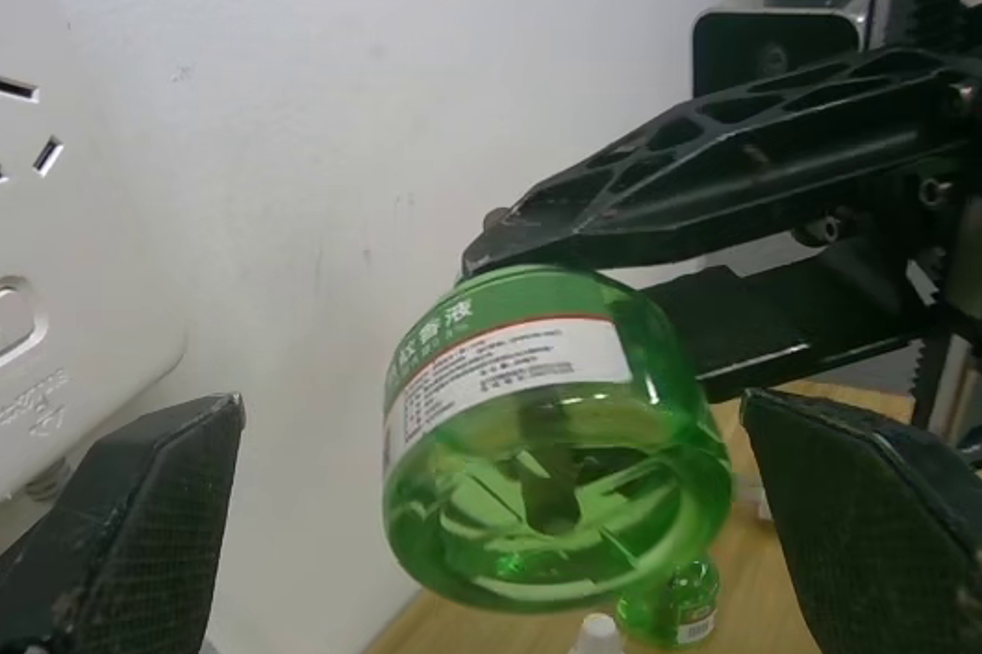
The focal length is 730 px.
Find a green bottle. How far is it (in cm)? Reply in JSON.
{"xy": [503, 391], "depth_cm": 8.9}
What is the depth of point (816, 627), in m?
0.08
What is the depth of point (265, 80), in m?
0.23
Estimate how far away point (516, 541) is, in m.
0.10
